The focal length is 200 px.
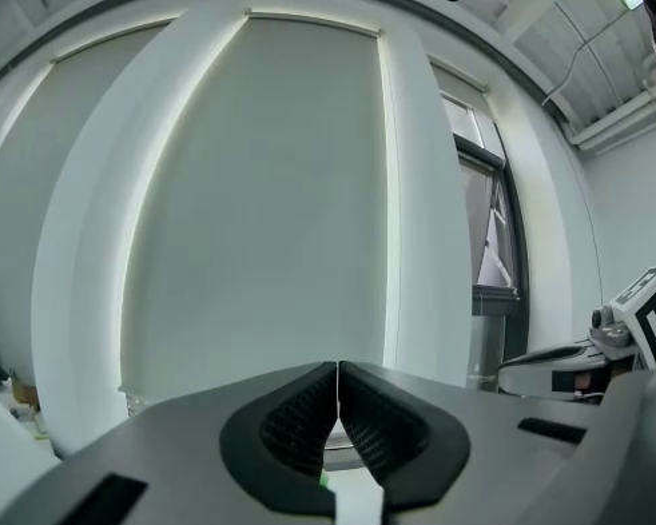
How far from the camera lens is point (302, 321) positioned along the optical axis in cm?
55.9

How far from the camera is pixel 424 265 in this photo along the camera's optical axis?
48.8 centimetres

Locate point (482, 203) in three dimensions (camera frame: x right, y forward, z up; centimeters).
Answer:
(102.1, 110.3, 39.7)

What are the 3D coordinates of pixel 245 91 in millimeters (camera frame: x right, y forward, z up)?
(-336, 638, 680)

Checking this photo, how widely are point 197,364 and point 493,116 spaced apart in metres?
2.195

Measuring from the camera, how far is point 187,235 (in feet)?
1.756

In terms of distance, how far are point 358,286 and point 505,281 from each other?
103.1cm

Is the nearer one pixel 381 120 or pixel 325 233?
pixel 325 233

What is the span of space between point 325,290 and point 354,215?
10.07 inches

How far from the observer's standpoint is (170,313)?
0.496 m

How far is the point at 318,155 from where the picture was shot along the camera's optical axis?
0.644 m

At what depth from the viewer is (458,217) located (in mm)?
468

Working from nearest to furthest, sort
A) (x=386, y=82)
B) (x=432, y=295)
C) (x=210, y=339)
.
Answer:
(x=432, y=295) < (x=210, y=339) < (x=386, y=82)

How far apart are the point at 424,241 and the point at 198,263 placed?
2.065 feet

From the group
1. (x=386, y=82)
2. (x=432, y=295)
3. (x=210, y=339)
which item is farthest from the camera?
(x=386, y=82)

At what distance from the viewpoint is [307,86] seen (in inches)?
27.20

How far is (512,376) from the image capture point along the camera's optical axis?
0.129 meters

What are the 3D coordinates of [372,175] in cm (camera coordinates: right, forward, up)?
(15.3, 67.0, 30.8)

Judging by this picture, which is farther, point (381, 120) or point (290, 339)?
point (381, 120)

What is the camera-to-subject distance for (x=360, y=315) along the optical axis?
0.591 metres

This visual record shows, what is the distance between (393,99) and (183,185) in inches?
34.57

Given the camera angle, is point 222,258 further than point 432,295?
Yes

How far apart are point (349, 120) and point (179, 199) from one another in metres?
0.666
